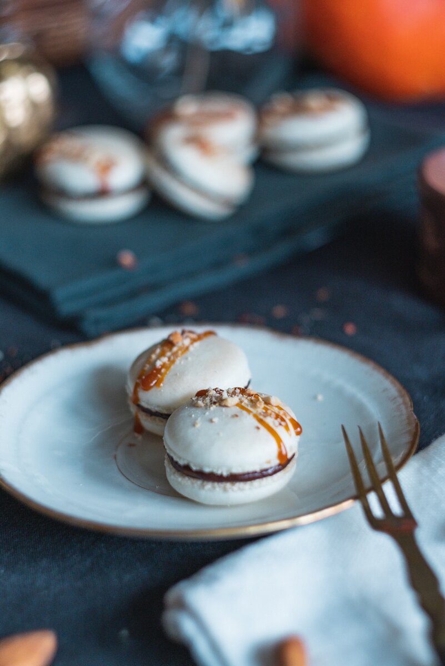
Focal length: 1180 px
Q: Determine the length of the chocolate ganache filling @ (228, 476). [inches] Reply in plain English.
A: The longest measurement of the chocolate ganache filling @ (228, 476) is around 1.5 inches.
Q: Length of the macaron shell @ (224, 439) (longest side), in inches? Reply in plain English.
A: Measured along its longest side, the macaron shell @ (224, 439) is about 1.7 inches.
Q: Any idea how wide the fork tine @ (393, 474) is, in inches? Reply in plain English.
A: The breadth of the fork tine @ (393, 474) is about 0.1 inches.
